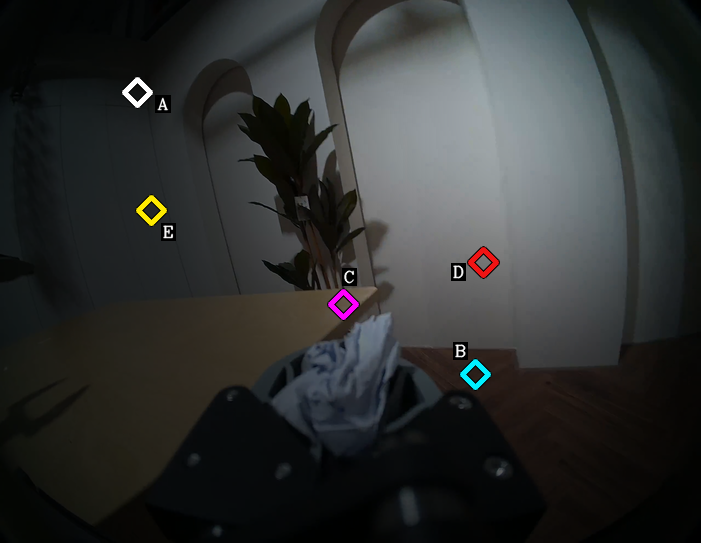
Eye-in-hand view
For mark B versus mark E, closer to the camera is mark B.
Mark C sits 0.38 m from the camera.
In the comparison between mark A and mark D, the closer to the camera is mark D.
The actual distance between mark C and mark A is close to 2.87 m.
